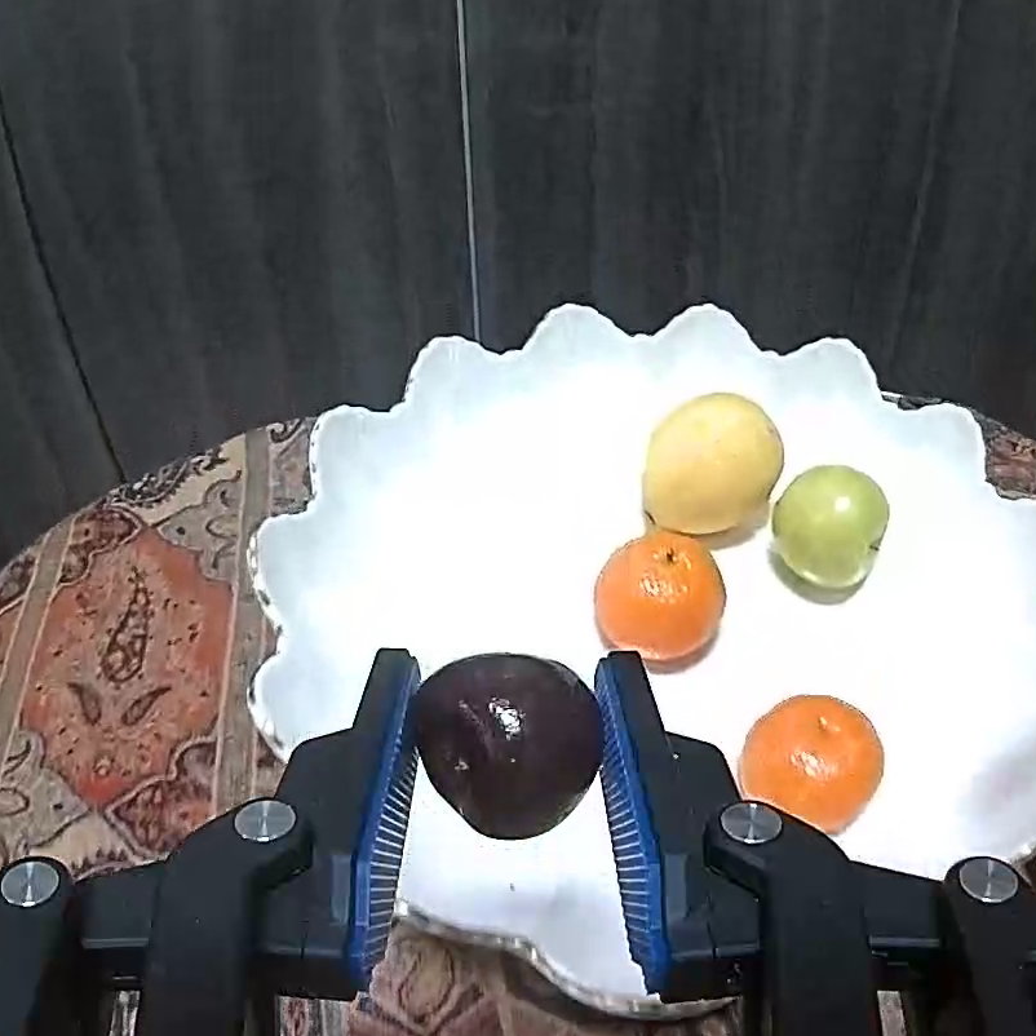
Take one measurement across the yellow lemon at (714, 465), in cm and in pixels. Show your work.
Actual size ≈ 5.4 cm
Edge pixels: (645, 448), (776, 481)
Size in pixels = √((776 - 645)² + (481 - 448)²) = 135 px
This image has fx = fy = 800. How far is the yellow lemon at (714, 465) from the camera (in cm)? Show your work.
Distance = focal length × actual size / size in pixels = 800 × 5.4 / 135 = 32.0 cm
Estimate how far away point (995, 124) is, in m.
0.533
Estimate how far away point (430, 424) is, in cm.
32.1
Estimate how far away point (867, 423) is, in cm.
31.5
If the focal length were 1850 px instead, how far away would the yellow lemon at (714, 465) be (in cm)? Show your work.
Distance = focal length × actual size / size in pixels = 1850 × 5.4 / 135 = 74.0 cm
